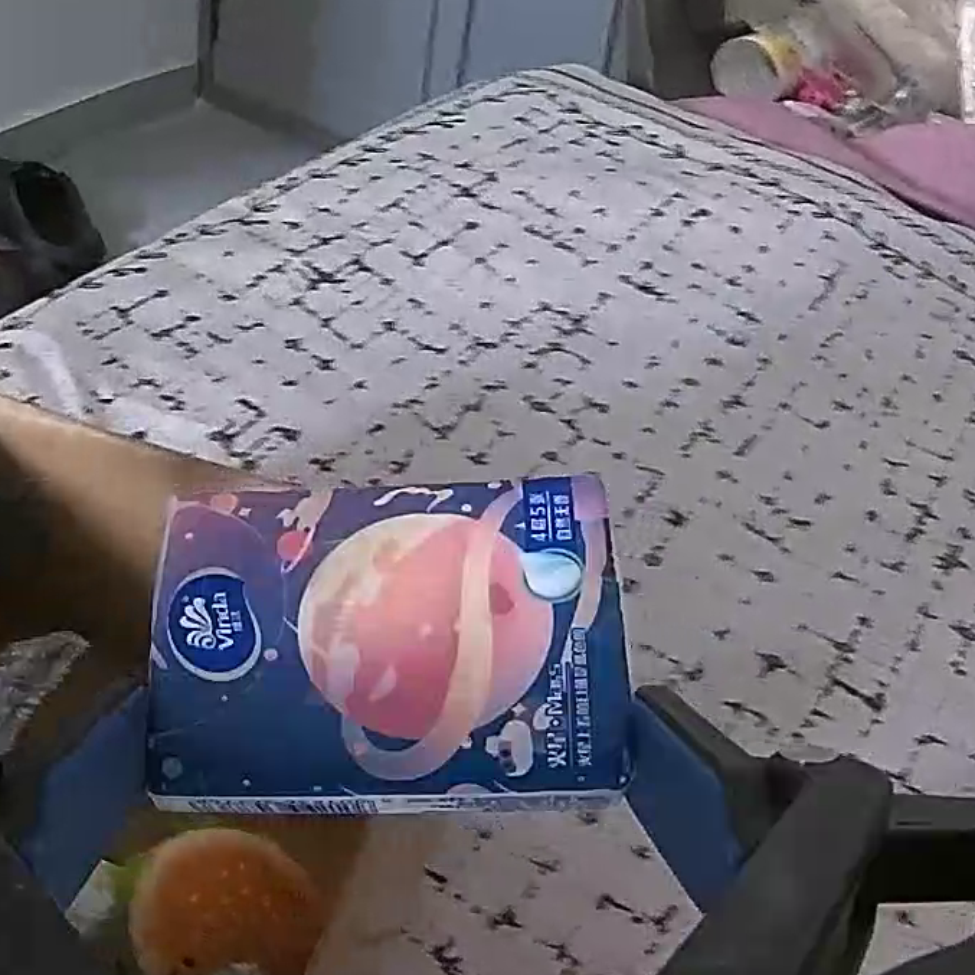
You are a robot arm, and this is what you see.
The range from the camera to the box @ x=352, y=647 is 142mm.
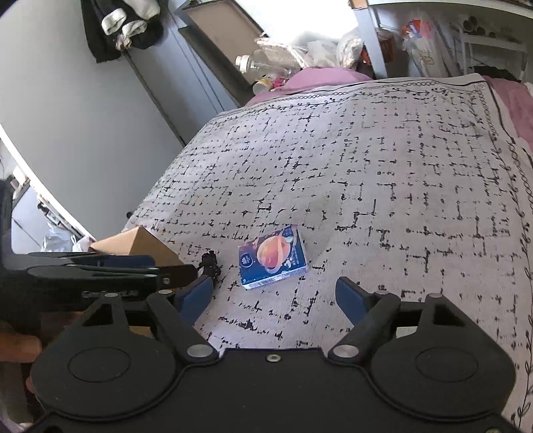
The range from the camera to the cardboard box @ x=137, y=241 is 269mm.
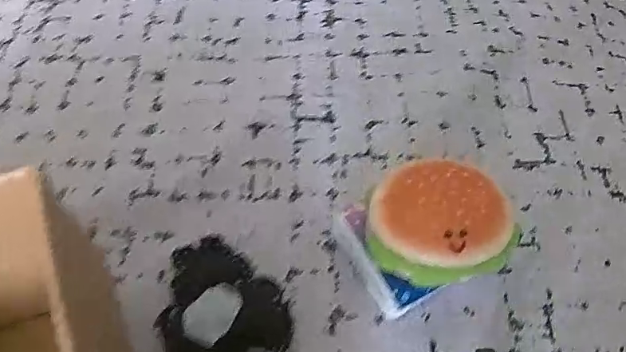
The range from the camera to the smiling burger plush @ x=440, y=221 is 229mm.
